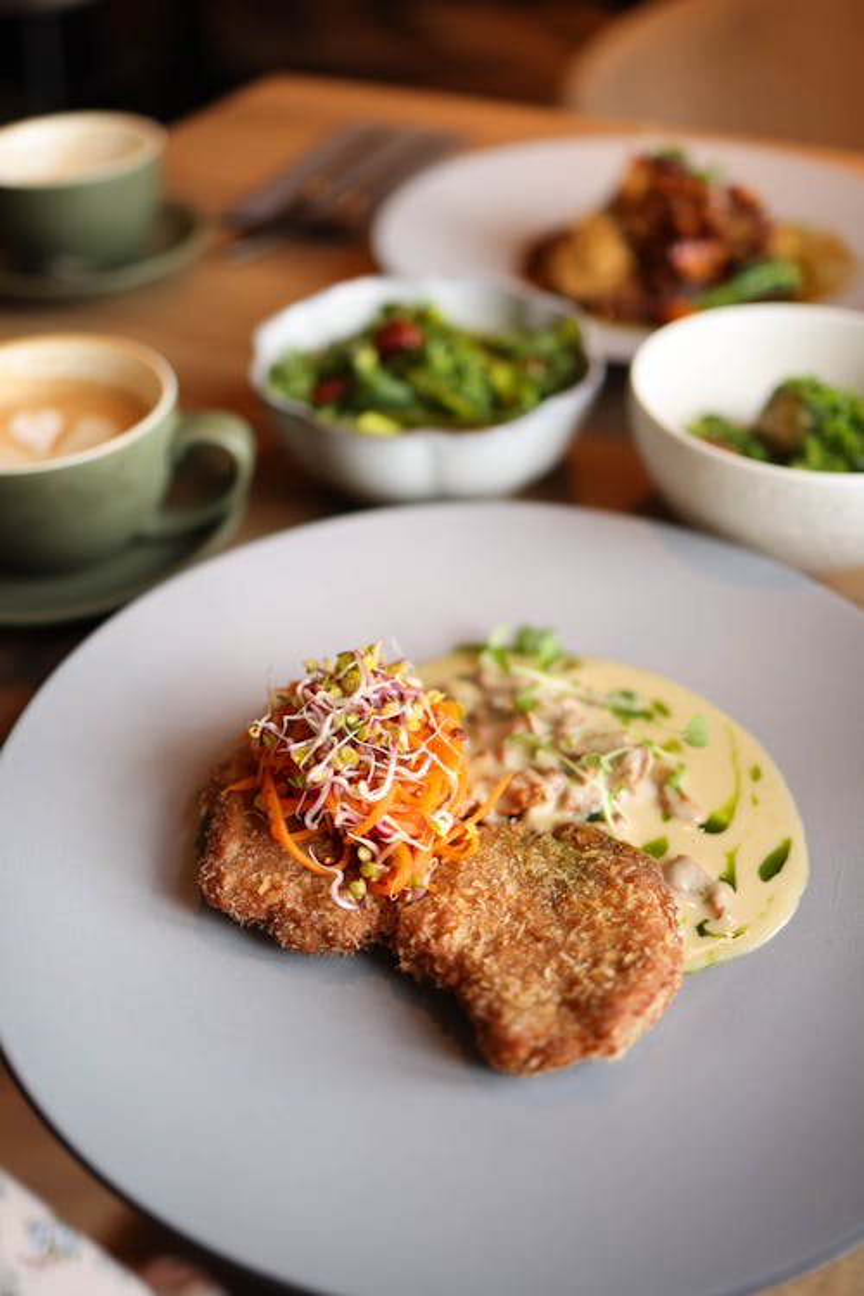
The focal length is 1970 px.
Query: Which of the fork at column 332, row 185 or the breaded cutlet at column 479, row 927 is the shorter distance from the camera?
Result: The breaded cutlet
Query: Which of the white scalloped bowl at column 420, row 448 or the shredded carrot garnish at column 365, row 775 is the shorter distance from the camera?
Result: The shredded carrot garnish
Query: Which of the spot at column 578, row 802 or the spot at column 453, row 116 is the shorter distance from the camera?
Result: The spot at column 578, row 802
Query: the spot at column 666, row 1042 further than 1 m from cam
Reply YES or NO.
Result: NO
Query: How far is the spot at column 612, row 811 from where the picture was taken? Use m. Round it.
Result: 0.65 m
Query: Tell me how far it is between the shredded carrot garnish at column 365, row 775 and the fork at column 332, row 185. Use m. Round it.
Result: 0.49 m
